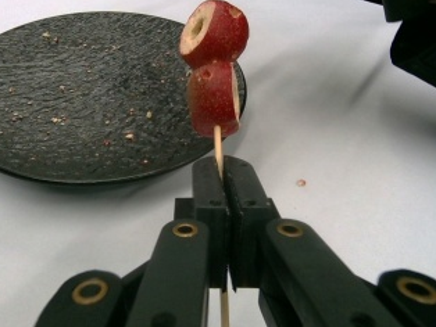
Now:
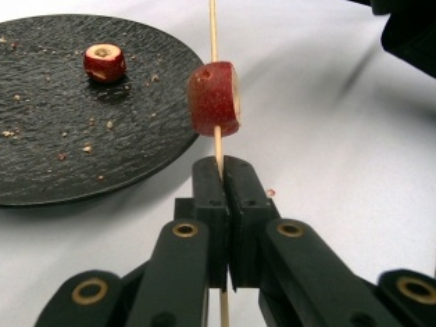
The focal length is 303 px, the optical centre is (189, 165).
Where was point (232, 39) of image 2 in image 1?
[260, 38]
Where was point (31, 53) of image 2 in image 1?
[72, 47]
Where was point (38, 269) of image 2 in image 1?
[88, 243]
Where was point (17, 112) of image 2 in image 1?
[63, 101]
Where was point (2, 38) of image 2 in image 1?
[46, 32]
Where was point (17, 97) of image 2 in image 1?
[62, 88]
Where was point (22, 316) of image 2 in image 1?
hidden
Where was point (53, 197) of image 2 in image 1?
[104, 177]
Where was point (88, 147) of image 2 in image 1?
[130, 134]
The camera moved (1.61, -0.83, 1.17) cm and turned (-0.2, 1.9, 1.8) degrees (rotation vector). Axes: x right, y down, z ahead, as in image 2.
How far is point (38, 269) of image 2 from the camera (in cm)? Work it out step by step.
In image 1: (88, 243)
Lens distortion: small
Without the rotation = (88, 243) rotated by (0.2, -1.9, -1.8) degrees = (79, 246)
Parallax in x = 79 - 38 = 41 px
Pixels from centre = 79 - 189 = -110 px
Depth = (focal length × move right - pixels from centre × move ahead) / parallax = (303 × 1.61 - (-110) × 1.17) / 41 = (487.83 - (-128.7)) / 41 = 616.53 / 41 = 15.0 cm
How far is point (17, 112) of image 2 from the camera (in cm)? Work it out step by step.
In image 1: (63, 101)
Lens distortion: small
Without the rotation = (63, 101) rotated by (0.2, -1.9, -1.8) degrees = (49, 103)
Parallax in x = 49 - 17 = 32 px
Pixels from centre = 49 - 189 = -140 px
Depth = (focal length × move right - pixels from centre × move ahead) / parallax = (303 × 1.61 - (-140) × 1.17) / 32 = (487.83 - (-163.8)) / 32 = 651.63 / 32 = 20.4 cm
